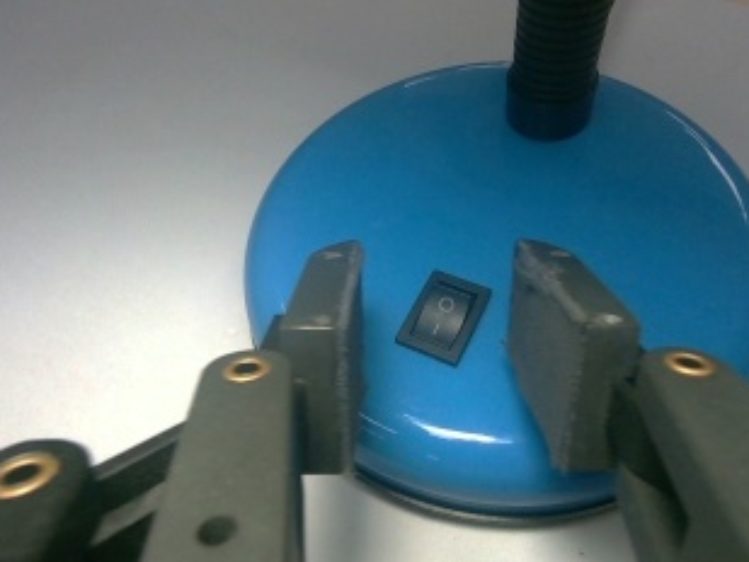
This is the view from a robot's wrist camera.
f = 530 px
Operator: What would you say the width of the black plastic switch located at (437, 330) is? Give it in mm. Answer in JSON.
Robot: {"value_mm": 14}
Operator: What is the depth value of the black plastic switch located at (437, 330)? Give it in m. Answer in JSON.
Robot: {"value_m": 0.118}
